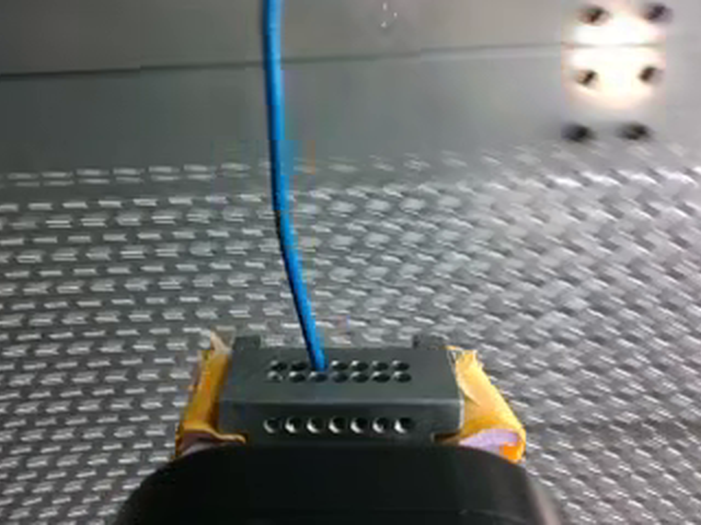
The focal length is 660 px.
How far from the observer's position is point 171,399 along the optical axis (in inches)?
16.16

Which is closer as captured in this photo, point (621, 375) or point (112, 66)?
point (112, 66)

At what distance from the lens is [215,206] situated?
1.224 ft

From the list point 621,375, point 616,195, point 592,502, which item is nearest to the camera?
point 616,195

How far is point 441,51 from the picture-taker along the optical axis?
13.71 inches

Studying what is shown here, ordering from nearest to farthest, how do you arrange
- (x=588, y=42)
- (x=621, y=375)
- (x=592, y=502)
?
(x=588, y=42) < (x=621, y=375) < (x=592, y=502)

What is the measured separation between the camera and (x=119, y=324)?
39.4 cm

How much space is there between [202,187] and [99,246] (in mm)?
71

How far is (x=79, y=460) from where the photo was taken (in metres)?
0.423

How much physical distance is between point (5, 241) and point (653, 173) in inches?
14.46

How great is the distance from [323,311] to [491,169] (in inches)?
4.98

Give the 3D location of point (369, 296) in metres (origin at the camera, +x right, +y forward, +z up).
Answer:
(0.011, 0.391, -0.020)

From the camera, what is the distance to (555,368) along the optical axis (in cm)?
40.7

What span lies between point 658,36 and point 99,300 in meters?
0.339

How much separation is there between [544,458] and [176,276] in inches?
10.22

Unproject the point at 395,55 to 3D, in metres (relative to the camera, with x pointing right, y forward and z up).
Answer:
(0.023, 0.349, 0.108)

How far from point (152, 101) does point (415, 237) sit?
0.163m

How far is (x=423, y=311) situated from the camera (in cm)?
39.4

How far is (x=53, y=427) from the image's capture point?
41.5 cm

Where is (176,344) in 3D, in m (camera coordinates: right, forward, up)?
(-0.107, 0.399, -0.050)

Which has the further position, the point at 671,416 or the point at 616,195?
the point at 671,416

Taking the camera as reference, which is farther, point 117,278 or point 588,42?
point 117,278

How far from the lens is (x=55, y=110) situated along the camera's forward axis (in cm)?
35.6
